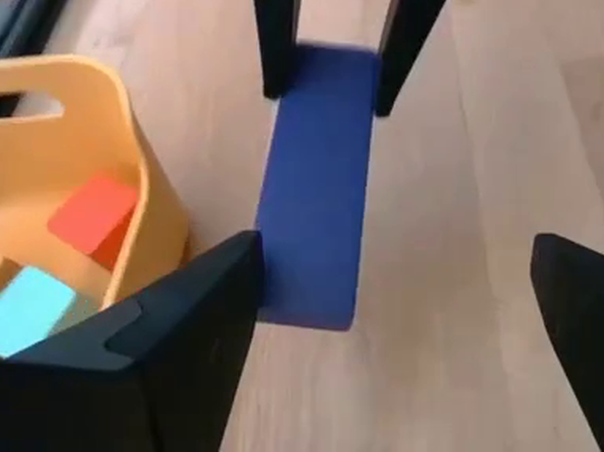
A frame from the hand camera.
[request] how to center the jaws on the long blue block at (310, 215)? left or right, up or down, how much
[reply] left: 20 millimetres, up: 6 millimetres
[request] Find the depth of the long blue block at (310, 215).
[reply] 117 millimetres
